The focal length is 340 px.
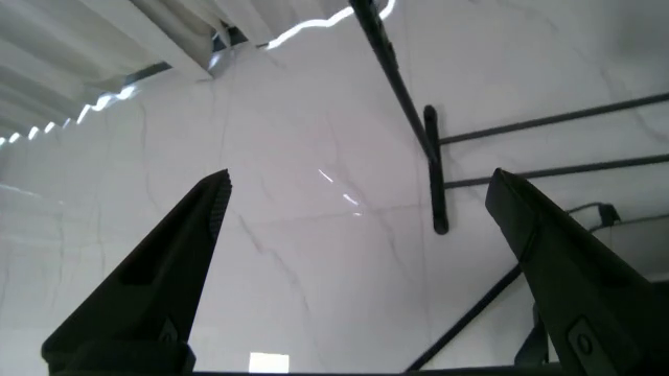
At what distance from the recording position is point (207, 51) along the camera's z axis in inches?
60.27

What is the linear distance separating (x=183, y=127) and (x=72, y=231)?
769mm

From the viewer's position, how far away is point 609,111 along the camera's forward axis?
0.877 m

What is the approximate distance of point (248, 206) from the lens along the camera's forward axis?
49.93 inches

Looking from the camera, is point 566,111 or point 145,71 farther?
point 145,71

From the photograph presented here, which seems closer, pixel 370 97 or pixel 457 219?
pixel 457 219

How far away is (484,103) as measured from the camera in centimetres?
102.9

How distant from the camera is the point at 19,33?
145.5 cm

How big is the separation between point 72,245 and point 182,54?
1051 millimetres

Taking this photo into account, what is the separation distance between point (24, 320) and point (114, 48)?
4.389ft

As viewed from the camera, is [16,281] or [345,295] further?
[16,281]

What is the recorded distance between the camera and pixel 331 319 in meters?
1.004

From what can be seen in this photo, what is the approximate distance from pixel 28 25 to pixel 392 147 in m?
1.593

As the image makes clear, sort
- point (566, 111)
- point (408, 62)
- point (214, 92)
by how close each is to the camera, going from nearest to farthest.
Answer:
1. point (566, 111)
2. point (408, 62)
3. point (214, 92)

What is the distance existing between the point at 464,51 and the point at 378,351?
3.170ft

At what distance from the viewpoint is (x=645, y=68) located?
882 millimetres

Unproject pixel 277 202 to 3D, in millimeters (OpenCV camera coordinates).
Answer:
(-188, 46, 1223)

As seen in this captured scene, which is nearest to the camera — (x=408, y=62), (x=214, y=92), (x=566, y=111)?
(x=566, y=111)

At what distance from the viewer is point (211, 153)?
56.53 inches

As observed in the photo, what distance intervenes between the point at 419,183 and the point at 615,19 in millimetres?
714

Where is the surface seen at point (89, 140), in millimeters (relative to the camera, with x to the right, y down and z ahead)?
(-1315, -266, 1851)

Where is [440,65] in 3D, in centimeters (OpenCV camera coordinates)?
(36.9, -41.4, 113.4)

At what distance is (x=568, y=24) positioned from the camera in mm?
1000
